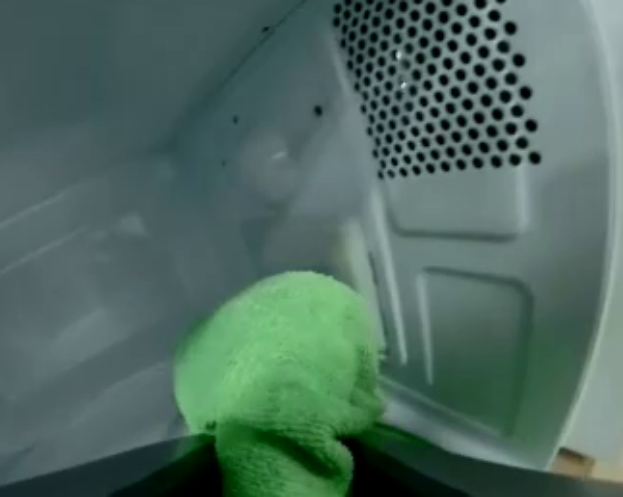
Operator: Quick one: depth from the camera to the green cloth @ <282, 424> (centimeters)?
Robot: 6.3 cm
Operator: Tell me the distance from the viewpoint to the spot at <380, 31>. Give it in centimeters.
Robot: 7.2 cm
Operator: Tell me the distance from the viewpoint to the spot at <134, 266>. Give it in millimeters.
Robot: 212 mm
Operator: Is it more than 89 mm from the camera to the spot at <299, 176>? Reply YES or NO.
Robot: YES
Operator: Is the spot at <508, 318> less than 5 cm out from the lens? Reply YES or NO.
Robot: NO
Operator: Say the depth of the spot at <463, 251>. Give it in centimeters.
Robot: 8.1 cm
